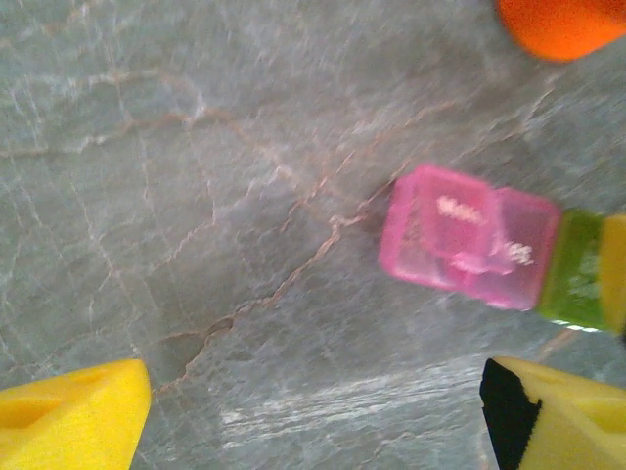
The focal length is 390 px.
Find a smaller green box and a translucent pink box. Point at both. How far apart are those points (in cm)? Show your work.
Smaller green box: at (570, 296), depth: about 13.1 cm
Translucent pink box: at (464, 235), depth: about 13.0 cm
Gap in the image plane: about 4.3 cm
Depth gap = 13.1 - 13.0 = 0.1 cm
Total distance = sqrt(gap in the image plane^2 + depth gap^2) = sqrt(4.3^2 + 0.1^2) = 4.3 cm
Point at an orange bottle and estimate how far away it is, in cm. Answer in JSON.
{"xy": [558, 29], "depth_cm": 13.8}
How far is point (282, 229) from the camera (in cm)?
14.7
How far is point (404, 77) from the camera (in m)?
0.15
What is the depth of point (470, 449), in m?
0.16
